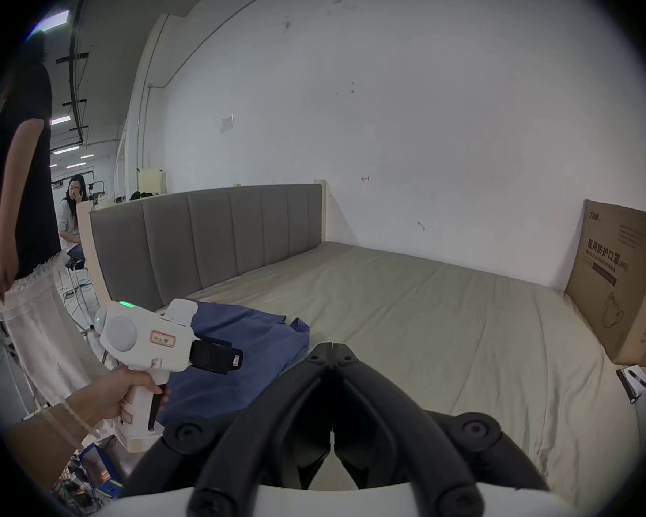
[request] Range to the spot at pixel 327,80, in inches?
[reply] I'd say 38.9 inches.
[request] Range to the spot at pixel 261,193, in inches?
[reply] I'd say 32.3 inches.
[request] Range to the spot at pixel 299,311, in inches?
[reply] I'd say 22.6 inches.
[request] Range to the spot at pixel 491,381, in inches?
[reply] I'd say 11.3 inches.
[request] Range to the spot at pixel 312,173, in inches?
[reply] I'd say 49.2 inches.
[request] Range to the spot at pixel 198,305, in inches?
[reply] I'd say 22.0 inches.
